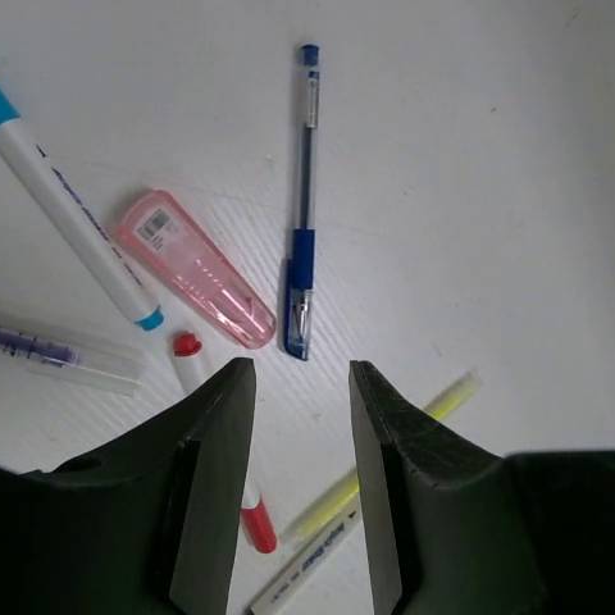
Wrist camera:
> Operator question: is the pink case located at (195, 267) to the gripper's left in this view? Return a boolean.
True
